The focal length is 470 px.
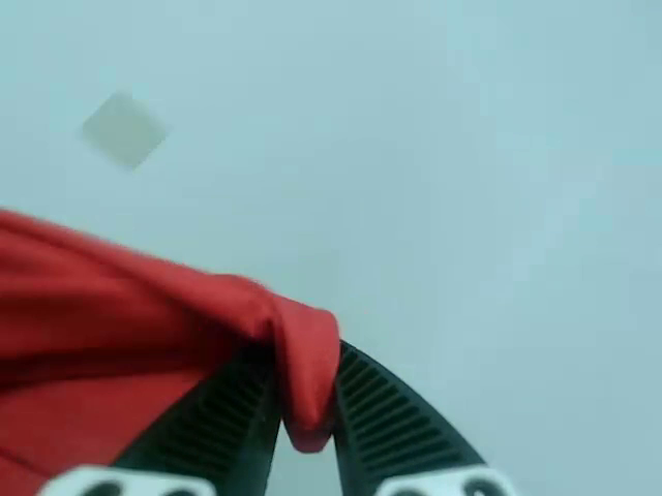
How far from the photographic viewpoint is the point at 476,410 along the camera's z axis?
366mm

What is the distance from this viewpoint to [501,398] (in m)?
0.371

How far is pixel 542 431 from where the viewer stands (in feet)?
1.243

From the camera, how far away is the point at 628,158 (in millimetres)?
395

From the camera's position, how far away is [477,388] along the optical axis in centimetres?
36.6

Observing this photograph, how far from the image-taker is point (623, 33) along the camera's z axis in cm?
39.7

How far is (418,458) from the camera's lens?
0.084m
